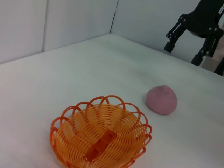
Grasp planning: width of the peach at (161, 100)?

0.062 metres

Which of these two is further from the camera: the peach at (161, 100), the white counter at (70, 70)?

the white counter

